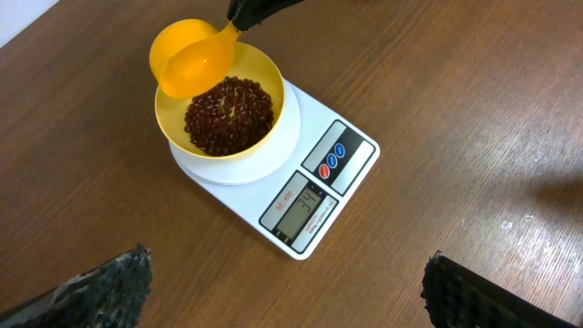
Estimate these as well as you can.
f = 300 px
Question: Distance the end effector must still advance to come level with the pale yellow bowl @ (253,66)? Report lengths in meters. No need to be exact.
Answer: 0.24

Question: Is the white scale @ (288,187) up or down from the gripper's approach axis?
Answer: down

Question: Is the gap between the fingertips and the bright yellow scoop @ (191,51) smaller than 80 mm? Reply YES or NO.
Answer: NO.

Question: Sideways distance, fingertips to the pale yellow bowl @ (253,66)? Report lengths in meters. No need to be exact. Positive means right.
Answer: -0.04

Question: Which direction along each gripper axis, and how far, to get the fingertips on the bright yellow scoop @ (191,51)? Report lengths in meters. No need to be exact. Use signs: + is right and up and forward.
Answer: [-0.08, 0.05, 0.17]

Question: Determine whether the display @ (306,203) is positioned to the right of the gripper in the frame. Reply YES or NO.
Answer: YES.

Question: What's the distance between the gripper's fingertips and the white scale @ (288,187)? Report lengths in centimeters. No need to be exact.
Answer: 21

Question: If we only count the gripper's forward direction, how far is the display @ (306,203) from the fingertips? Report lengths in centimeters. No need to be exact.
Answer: 19

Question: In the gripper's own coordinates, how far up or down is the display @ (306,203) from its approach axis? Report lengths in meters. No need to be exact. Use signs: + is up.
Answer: -0.10

